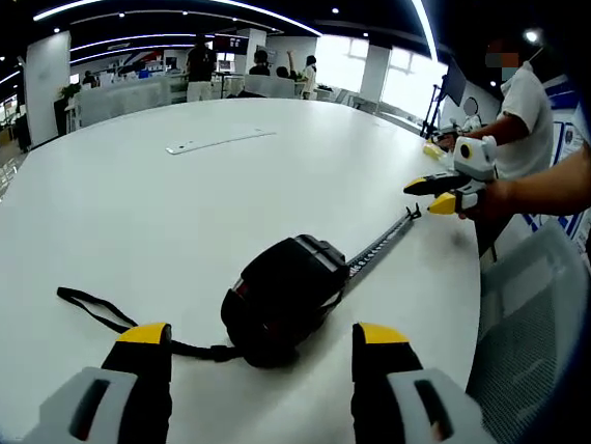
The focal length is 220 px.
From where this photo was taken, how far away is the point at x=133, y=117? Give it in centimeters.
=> 58.0 centimeters
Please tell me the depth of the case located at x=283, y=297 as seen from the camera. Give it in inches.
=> 4.0 inches
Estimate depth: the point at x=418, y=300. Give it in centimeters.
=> 20.9 centimeters
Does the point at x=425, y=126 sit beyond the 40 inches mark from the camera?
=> yes
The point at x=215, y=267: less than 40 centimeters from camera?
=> yes
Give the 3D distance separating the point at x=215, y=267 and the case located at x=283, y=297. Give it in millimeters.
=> 115 millimeters
